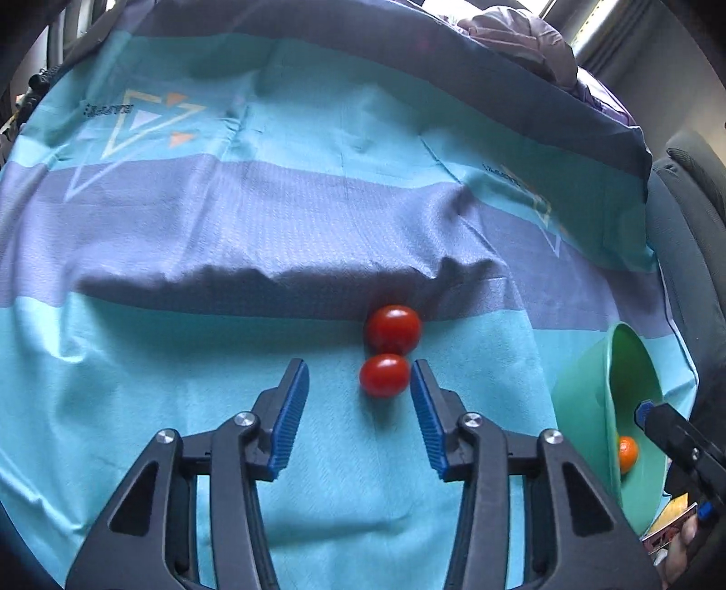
<question>Work out how far the spot at pixel 439,72 is from the camera's viewpoint.</question>
<answer>Approximately 13.0 inches</answer>
<question>The spot at pixel 460,77 is how far from the camera?</question>
<answer>Approximately 13.4 inches</answer>
<question>Estimate the camera's range to the spot at pixel 433,83.</question>
<answer>Approximately 13.3 inches</answer>
